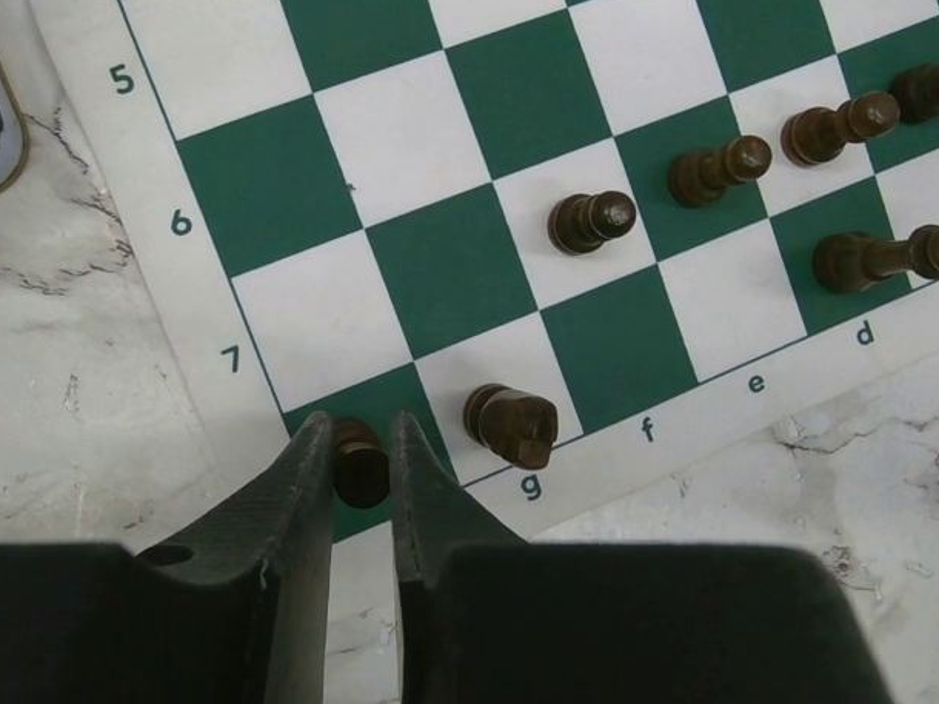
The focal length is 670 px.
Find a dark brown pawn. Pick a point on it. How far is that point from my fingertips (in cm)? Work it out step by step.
Where the fingertips would meet: pixel (362, 428), depth: about 14.9 cm
Dark brown pawn: pixel (708, 170), depth: about 17.2 cm
Forward = object depth - fingertip depth = 17.2 - 14.9 = 2.3 cm
Right of the fingertips: about 8.9 cm
Down from the fingertips: about -6.4 cm
Total distance = sqrt(forward^2 + right^2 + down^2) = sqrt(2.3^2 + 8.9^2 + (-6.4)^2) = 11.2 cm
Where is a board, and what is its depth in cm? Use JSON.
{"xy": [350, 120], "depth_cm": 17.3}
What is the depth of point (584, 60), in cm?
18.1
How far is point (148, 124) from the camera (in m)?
0.166
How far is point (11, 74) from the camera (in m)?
0.163
